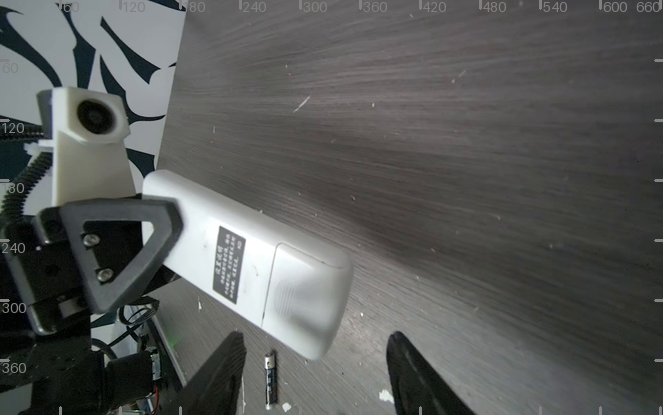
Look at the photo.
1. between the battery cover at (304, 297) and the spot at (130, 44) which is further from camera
the spot at (130, 44)
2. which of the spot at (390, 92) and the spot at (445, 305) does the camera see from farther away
the spot at (390, 92)
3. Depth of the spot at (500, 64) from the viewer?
13.5 cm
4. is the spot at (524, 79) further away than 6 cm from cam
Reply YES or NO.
YES
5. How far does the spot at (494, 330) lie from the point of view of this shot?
12.4 cm
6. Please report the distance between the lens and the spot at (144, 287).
14.7 cm
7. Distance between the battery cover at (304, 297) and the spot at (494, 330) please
10.6 cm
